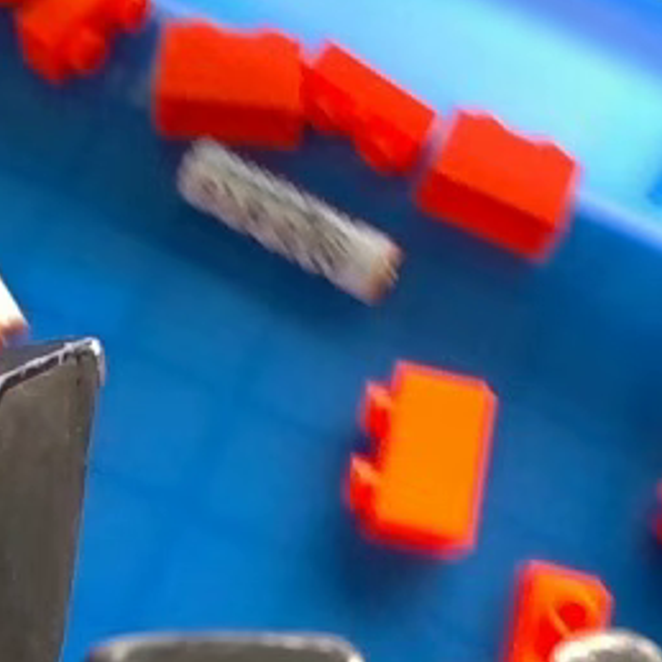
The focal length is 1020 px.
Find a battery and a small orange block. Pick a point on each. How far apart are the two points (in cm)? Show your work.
Battery: at (251, 200), depth ≈ 20.9 cm
Small orange block: at (415, 494), depth ≈ 18.9 cm
Gap across the image ≈ 6.6 cm
Depth gap = 20.9 − 18.9 = 2.0 cm
Total distance = √(gap across the image² + depth gap²) = √(6.6² + 2.0²) = 6.9 cm
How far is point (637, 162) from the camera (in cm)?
22.4
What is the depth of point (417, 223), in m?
0.228
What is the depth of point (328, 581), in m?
0.195
